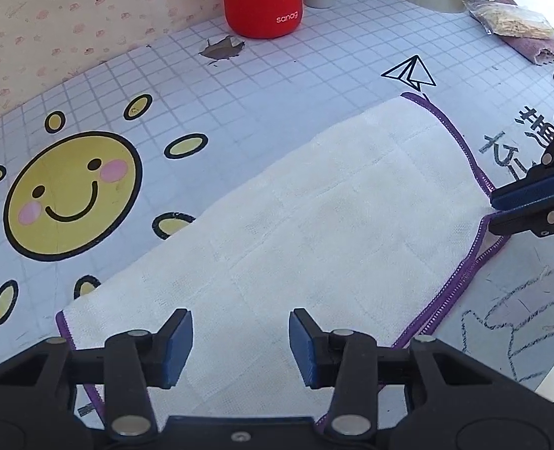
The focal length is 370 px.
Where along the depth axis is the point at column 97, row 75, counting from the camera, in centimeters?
About 32.0 centimeters
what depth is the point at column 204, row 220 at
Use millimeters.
About 220 millimeters
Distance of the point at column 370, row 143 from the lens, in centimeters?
About 24.9 centimeters
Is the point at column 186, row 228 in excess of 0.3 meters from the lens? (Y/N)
N
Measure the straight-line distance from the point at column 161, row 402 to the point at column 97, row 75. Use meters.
About 0.309 meters
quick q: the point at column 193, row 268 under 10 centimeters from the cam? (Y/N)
N
